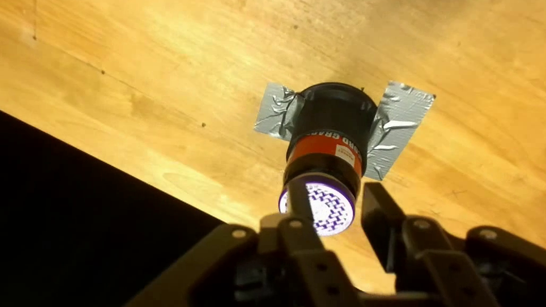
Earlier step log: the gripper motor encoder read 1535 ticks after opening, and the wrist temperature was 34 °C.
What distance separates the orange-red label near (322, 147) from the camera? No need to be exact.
About 35 centimetres.
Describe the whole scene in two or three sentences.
A dark cylindrical container with an orange-red band and a purple-and-white patterned end sits on a light wooden surface, with silver tape on both sides of it. Black gripper fingers reach in from the bottom of the view. The area beyond the edge of the wood at the lower left is very dark.
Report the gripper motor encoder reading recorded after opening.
The gripper motor encoder read 1535 ticks after opening.
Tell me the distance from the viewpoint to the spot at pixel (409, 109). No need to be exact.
About 41 centimetres.
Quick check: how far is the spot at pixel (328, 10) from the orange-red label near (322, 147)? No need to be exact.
About 13 centimetres.
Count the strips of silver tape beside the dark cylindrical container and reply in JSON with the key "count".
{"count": 2}
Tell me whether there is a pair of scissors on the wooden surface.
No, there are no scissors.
